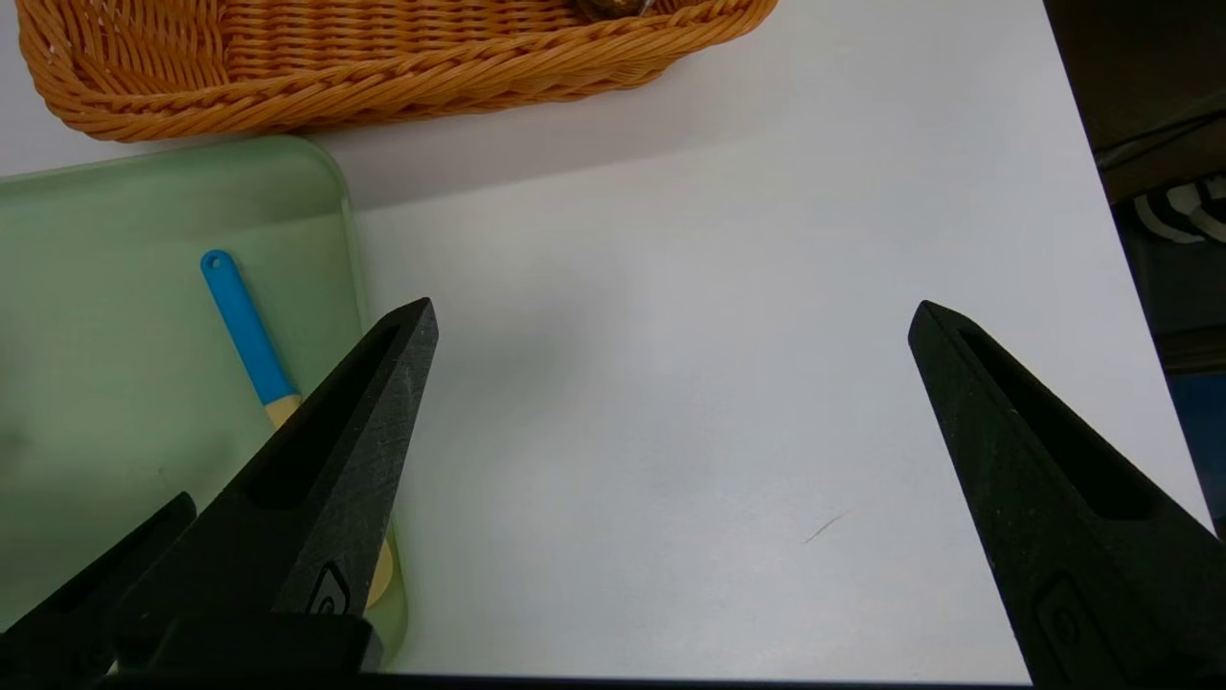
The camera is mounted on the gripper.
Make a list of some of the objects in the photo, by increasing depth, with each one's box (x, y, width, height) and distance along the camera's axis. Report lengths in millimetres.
1. brown wicker basket: [17, 0, 760, 141], 258 mm
2. blue handled spatula: [200, 249, 193, 359], 289 mm
3. green plastic tray: [0, 137, 365, 492], 298 mm
4. black and white shoe: [1117, 173, 109, 70], 1026 mm

